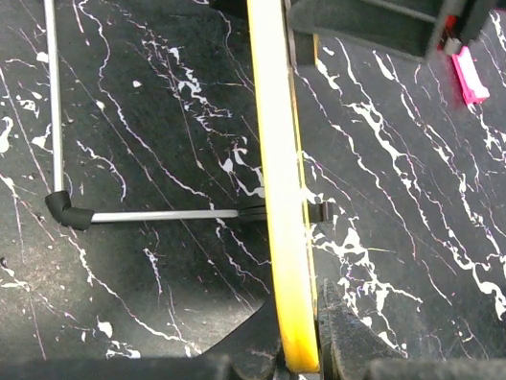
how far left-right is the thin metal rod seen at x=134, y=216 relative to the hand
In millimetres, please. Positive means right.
-102
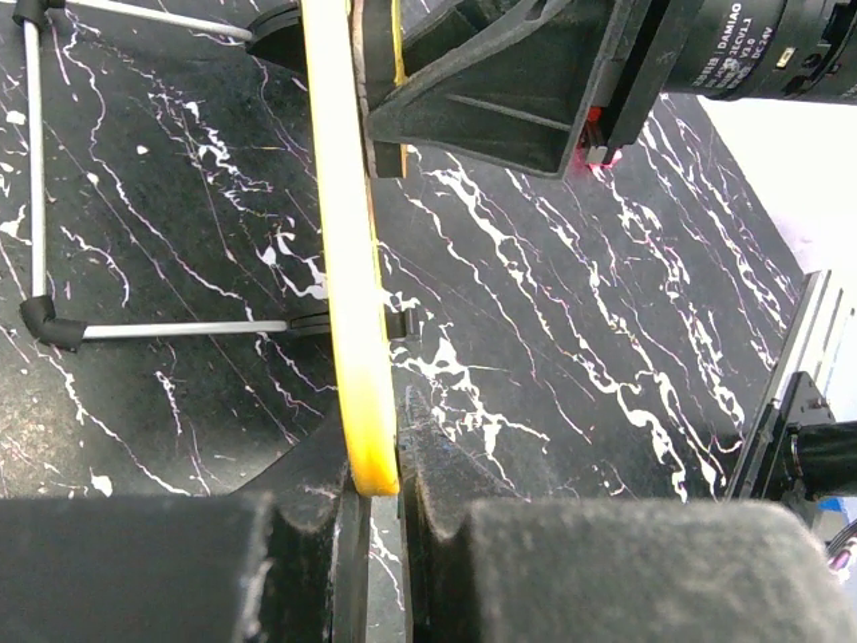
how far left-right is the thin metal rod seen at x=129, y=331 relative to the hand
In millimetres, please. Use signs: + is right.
-106
